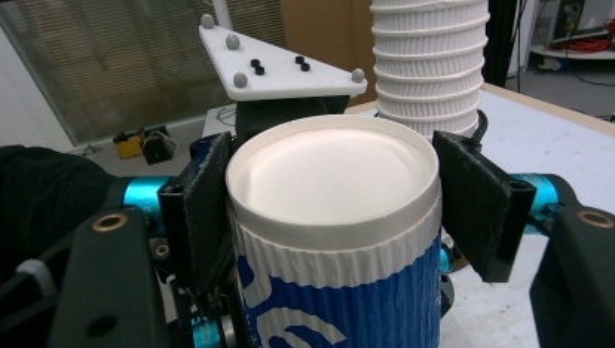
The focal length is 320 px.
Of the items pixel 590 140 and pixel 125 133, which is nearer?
pixel 590 140

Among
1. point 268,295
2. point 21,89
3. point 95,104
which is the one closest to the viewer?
point 268,295

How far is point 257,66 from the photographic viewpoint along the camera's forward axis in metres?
0.139

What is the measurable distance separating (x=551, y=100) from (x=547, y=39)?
0.847 meters

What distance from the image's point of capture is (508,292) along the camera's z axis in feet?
0.861

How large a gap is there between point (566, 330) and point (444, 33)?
184 millimetres

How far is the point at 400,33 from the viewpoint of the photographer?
0.208 m

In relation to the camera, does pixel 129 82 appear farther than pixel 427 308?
Yes

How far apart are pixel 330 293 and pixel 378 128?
0.061m

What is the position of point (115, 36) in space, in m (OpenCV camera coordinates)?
(-1.323, -0.946, 2.192)

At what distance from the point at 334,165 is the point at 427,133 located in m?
0.163

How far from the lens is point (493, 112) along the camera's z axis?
0.544m

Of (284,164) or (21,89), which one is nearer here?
(284,164)

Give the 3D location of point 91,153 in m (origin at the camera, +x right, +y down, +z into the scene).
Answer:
(-1.622, -0.151, 2.399)

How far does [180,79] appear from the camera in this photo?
247.5 centimetres

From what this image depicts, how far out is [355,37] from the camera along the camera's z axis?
1.850 meters

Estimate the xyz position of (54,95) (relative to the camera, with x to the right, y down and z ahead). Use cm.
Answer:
(-179.9, -55.4, 226.3)

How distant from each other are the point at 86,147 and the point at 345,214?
301.7cm

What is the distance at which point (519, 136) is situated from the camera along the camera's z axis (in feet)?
1.528

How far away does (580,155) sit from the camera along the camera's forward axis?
0.404 metres

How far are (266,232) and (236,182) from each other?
2.0cm

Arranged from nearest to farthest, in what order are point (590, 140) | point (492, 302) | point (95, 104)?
point (492, 302) → point (590, 140) → point (95, 104)

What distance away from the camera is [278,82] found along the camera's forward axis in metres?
0.134
